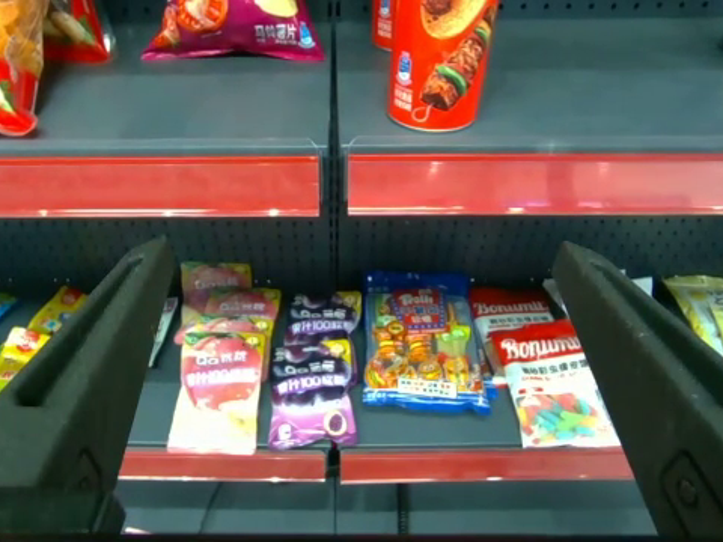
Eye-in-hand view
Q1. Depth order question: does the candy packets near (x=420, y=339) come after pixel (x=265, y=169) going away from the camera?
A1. yes

